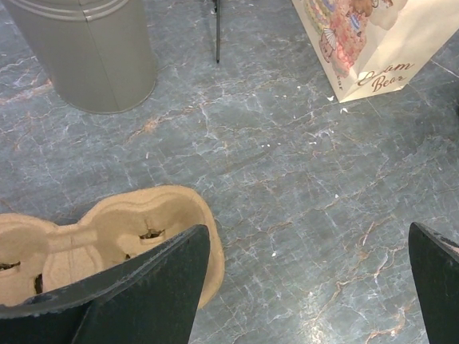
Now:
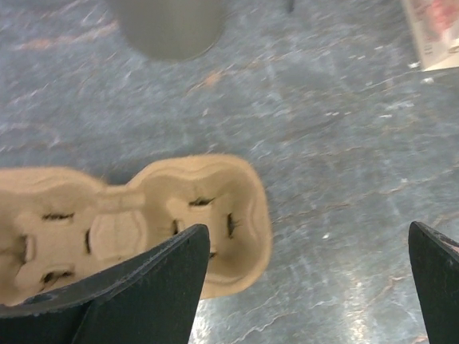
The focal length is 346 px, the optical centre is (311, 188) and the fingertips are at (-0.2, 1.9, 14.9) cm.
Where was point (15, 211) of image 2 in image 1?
out of view
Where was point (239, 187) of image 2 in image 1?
[188, 215]
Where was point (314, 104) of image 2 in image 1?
[248, 139]
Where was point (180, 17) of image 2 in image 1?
[117, 72]
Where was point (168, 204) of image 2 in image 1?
[118, 241]
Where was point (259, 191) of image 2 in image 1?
[208, 216]
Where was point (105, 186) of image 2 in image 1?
[56, 226]
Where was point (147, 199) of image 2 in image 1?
[99, 235]
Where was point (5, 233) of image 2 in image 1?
out of view
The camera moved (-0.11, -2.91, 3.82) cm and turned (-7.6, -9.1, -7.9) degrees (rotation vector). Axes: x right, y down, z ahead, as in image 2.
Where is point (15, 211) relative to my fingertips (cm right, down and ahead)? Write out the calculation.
Same point in image 1: out of view, so can't triangulate
Depth ≈ 25.8 cm
Right of the camera ≈ -22.4 cm
Down from the camera ≈ 1.7 cm
From the fingertips = (right, down, depth) - fingertips = (-22.4, 1.7, 25.8) - (-0.2, 1.9, 14.9) = (-22.2, -0.2, 10.9) cm
Between the fingers? no
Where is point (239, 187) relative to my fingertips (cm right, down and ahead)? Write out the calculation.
Same point in image 1: (188, 215)
Lens distortion: small
With the camera's turn undone = (188, 215) rotated by (7.6, 9.1, 7.9) degrees = (248, 156)
Parallax in y = 156 - 187 = -31 px
Pixels from centre = 156 - 188 = -32 px
Depth = (focal length * move down - pixels from centre * move ahead) / parallax = (346 * (-2.91) - (-32) * 3.82) / (-31) = (-1006.86 - (-122.24)) / (-31) = -884.62 / (-31) = 28.5 cm
Right of the camera = (x - centre x) * depth / focal length = (239 - 311) * 28.5 / 346 = -5.9 cm
Down from the camera = (y - centre y) * depth / focal length = (187 - 188) * 28.5 / 346 = -0.1 cm
From the fingertips = (right, down, depth) - fingertips = (-5.9, -0.1, 28.5) - (-0.2, 1.9, 14.9) = (-5.7, -2.0, 13.6) cm
Between the fingers? no
